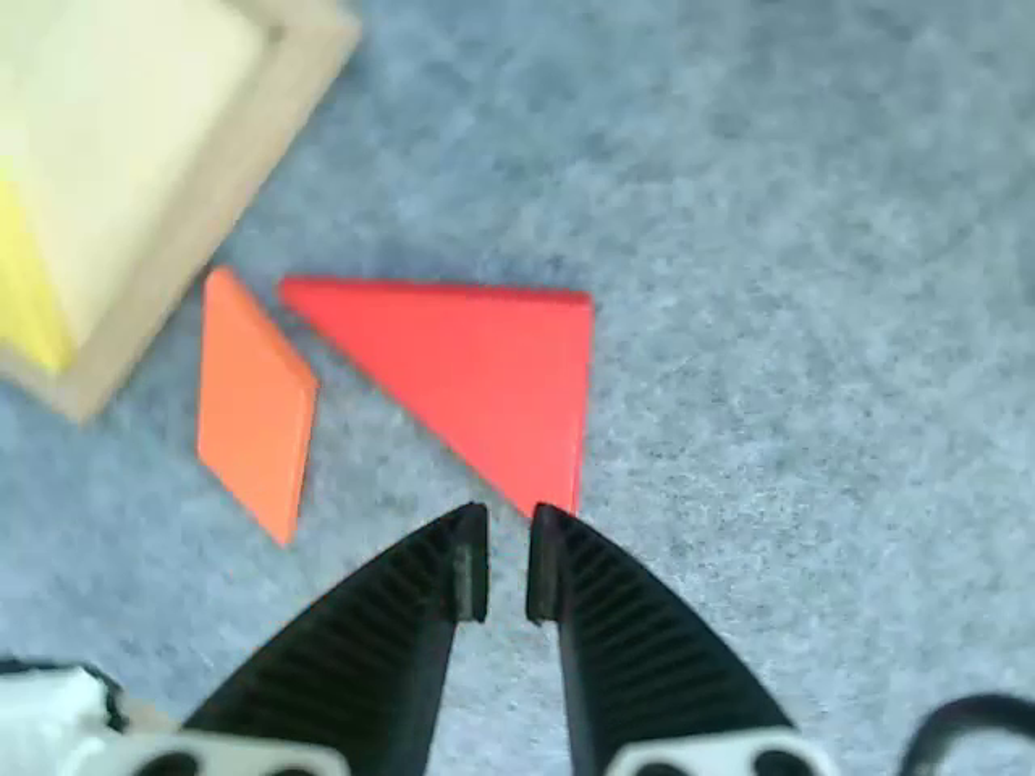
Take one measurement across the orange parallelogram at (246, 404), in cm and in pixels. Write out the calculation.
Actual size ≈ 2.8 cm
Endpoints: (200, 402), (314, 407)
Apparent size = √((314 - 200)² + (407 - 402)²) = 114 px
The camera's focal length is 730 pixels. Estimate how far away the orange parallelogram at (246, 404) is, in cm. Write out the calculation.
Distance = focal length · actual size / apparent size = 730 · 2.8 / 114 = 17.9 cm
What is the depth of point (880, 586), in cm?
19.4
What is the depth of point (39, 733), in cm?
22.4
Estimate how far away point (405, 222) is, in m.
0.161
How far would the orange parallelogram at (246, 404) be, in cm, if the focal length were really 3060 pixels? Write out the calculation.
Distance = focal length · actual size / apparent size = 3060 · 2.8 / 114 = 75.2 cm
